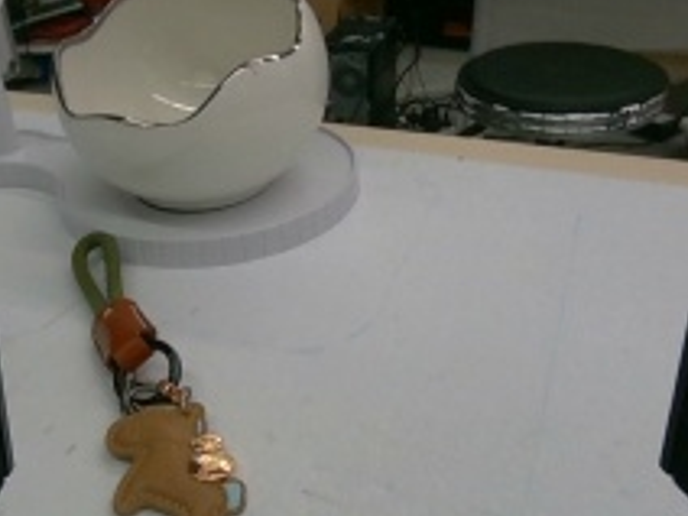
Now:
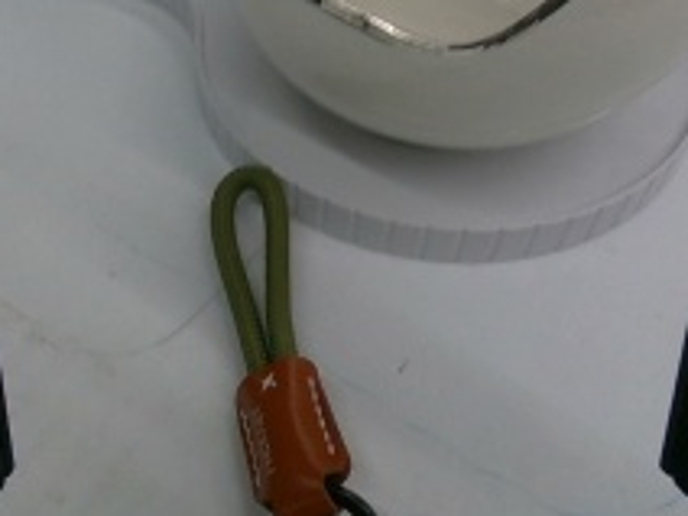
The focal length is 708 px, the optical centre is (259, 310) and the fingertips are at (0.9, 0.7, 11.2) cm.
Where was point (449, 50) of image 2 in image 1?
[180, 123]
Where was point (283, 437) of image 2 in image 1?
[117, 327]
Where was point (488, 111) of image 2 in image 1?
[216, 161]
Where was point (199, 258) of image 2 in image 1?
[67, 286]
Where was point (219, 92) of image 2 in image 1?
[73, 210]
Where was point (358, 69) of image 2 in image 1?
[146, 155]
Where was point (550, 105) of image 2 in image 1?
[252, 154]
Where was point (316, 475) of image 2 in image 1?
[136, 335]
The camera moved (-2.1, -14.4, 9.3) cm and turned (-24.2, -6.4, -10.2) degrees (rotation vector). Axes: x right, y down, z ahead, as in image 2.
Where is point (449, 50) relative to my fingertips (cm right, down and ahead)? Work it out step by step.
Same point in image 1: (180, 123)
Lens distortion: small
With the camera's turn undone = (180, 123) rotated by (24.2, 6.4, 10.2) degrees = (325, -267)
Disparity in y = -267 − 50 = -317 px
Pixels from centre = -267 − 310 = -577 px
Depth = (focal length × move down − pixels from centre × move ahead) / disparity = (708 × (-14.4) − (-577) × 9.3) / (-317) = (-10195.2 − (-5366.1)) / (-317) = -4829.1 / (-317) = 15.2 cm
Right of the camera = (x − centre x) × depth / focal length = (449 − 259) × 15.2 / 708 = 4.1 cm
Down from the camera = (y − centre y) × depth / focal length = (50 − 310) × 15.2 / 708 = -5.6 cm
Offset = (right, down, depth) − fingertips = (4.1, -5.6, 15.2) − (0.9, 0.7, 11.2) = (3.2, -6.3, 4.0) cm
Between the fingers? no
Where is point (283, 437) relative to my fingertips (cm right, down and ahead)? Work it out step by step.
Same point in image 1: (117, 327)
Lens distortion: small
With the camera's turn undone = (117, 327) rotated by (24.2, 6.4, 10.2) degrees = (217, -5)
Disparity in y = -5 − 437 = -442 px
Pixels from centre = -5 − 310 = -315 px
Depth = (focal length × move down − pixels from centre × move ahead) / disparity = (708 × (-14.4) − (-315) × 9.3) / (-442) = (-10195.2 − (-2929.5)) / (-442) = -7265.7 / (-442) = 16.4 cm
Right of the camera = (x − centre x) × depth / focal length = (283 − 259) × 16.4 / 708 = 0.6 cm
Down from the camera = (y − centre y) × depth / focal length = (437 − 310) × 16.4 / 708 = 2.9 cm
Offset = (right, down, depth) − fingertips = (0.6, 2.9, 16.4) − (0.9, 0.7, 11.2) = (-0.3, 2.2, 5.2) cm
Between the fingers? no
